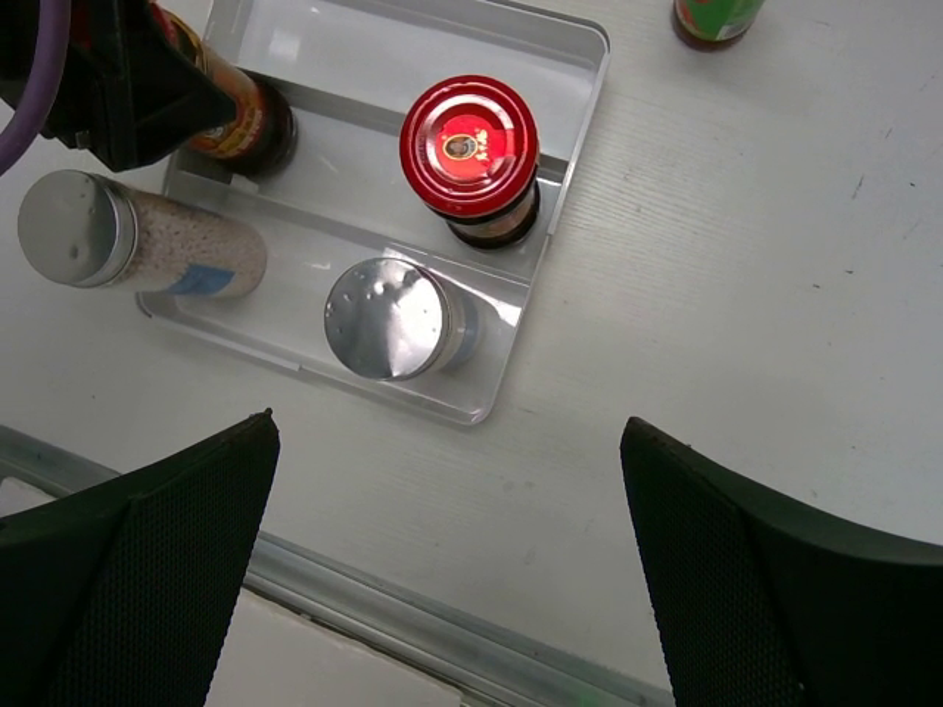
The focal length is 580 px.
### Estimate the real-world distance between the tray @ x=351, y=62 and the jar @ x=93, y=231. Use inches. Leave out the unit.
8.8

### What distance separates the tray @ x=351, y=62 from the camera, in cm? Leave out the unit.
41.3

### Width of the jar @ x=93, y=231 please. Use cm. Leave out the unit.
5.3

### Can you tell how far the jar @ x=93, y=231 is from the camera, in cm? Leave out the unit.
28.2

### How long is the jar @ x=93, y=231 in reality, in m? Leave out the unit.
0.155

